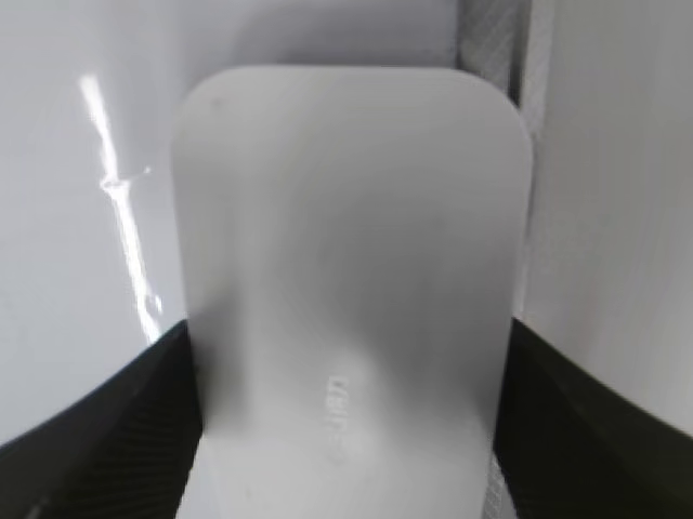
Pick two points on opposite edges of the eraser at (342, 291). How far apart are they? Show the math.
True span: about 6.1 cm
Endpoints: (185, 291), (512, 291)
Apparent span = 512 - 185 = 327 px
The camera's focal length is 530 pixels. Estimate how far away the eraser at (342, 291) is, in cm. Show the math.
Distance from the camera = focal length * true span / apparent span = 530 * 6.1 / 327 = 9.9 cm
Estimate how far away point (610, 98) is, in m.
0.116
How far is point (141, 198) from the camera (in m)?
0.144
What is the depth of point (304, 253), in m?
0.099
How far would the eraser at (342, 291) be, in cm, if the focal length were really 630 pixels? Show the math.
Distance from the camera = focal length * true span / apparent span = 630 * 6.1 / 327 = 11.8 cm
